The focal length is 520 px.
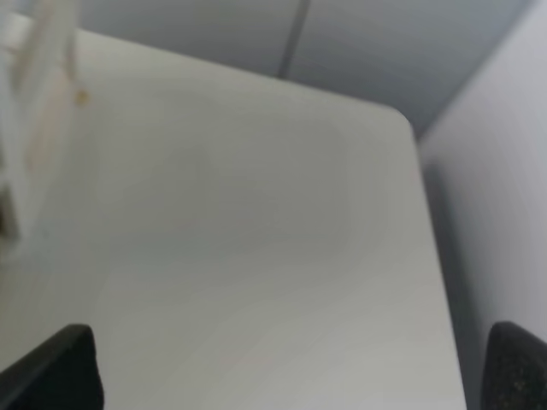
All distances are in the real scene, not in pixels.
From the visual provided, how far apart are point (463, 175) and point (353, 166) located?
0.581 feet

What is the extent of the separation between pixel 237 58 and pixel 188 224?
294 millimetres

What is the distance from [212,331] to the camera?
43.4 centimetres

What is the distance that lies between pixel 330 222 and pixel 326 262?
49 millimetres

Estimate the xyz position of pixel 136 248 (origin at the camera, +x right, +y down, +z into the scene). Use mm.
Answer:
(-121, 38, 453)

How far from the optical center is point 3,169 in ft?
1.135

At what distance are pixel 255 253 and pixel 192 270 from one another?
2.51 inches

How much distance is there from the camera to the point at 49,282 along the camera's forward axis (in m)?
0.414

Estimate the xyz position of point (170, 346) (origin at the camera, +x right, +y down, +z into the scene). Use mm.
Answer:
(-83, 112, 416)

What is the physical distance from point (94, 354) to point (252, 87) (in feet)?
1.716

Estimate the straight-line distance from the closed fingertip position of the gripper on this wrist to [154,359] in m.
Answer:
0.315

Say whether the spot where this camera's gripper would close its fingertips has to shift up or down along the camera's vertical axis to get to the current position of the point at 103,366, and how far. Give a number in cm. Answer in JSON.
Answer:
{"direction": "down", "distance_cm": 9.0}

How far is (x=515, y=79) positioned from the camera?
2.020ft

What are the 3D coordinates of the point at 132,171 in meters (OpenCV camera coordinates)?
(-0.136, -0.033, 0.495)

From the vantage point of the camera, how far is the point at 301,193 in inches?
21.59

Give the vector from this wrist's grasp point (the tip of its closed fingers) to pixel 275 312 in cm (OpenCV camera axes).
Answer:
(-0.2, 6.5, 34.2)

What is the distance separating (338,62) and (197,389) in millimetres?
463

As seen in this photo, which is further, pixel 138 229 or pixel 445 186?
pixel 445 186

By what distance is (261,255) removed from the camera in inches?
19.31

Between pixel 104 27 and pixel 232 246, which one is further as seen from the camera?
pixel 104 27

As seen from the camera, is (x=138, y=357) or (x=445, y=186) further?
(x=445, y=186)

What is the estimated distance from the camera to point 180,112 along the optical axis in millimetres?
556

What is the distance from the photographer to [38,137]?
0.458m

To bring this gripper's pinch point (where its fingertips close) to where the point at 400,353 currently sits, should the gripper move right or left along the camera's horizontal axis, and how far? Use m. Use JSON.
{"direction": "right", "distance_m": 0.112}

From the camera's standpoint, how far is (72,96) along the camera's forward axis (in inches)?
20.38
